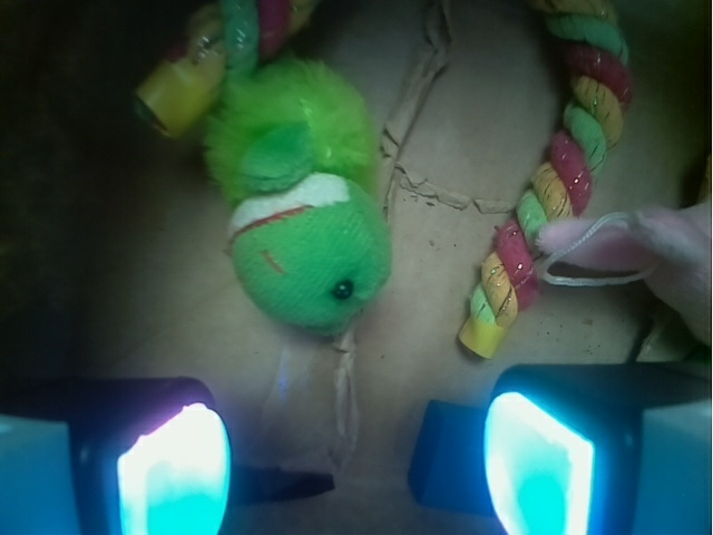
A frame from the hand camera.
From where the picture was taken, the spot at (284, 67) is about 9.0 cm away.
From where the picture was taken, the spot at (437, 112) is about 12.9 cm away.
From where the picture was taken, the spot at (361, 117) is about 9.0 cm away.
From where the picture was taken, the spot at (541, 313) is about 13.7 cm away.
